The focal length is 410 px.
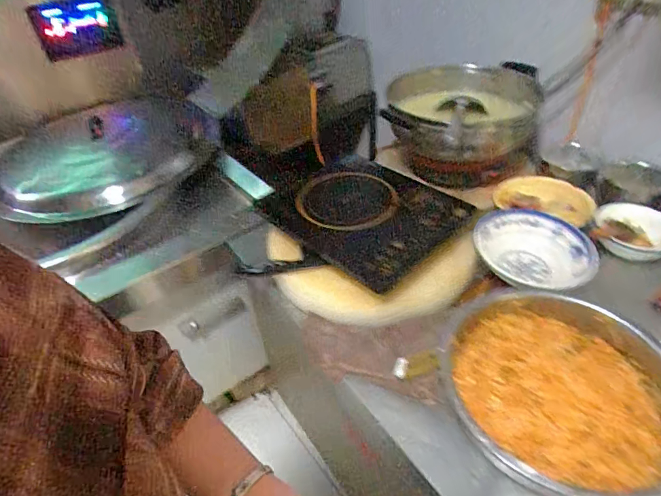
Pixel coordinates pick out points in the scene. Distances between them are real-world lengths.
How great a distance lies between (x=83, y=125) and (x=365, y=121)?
84.2 cm

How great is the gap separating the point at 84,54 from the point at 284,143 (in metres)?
0.80

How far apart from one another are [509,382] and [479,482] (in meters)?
0.14

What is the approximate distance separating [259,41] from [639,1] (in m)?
0.73

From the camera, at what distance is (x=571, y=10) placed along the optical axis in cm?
90.4

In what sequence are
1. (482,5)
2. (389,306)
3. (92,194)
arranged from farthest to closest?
1. (92,194)
2. (482,5)
3. (389,306)

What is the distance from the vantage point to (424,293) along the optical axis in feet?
2.38

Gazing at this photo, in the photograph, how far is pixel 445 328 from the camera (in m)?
0.65

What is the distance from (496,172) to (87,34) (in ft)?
4.50

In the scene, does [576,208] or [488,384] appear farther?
[576,208]

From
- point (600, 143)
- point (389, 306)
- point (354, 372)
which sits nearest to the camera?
point (354, 372)

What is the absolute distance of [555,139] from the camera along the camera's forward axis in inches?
39.83

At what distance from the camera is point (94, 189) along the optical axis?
110.3 cm

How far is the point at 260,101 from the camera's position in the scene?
110.3cm

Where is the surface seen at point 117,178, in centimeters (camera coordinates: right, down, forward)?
(-58.3, -19.1, 113.4)

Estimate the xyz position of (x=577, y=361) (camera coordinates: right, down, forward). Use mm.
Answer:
(339, 156, 569)

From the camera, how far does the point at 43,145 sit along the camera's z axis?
45.71 inches

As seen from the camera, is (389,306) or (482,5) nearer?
(389,306)

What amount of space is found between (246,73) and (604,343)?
0.85m

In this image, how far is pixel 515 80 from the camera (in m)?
1.04

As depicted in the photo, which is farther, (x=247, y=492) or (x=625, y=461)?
(x=625, y=461)

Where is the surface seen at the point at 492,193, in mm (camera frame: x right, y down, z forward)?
(376, -125, 961)

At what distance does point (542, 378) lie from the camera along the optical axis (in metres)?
0.52
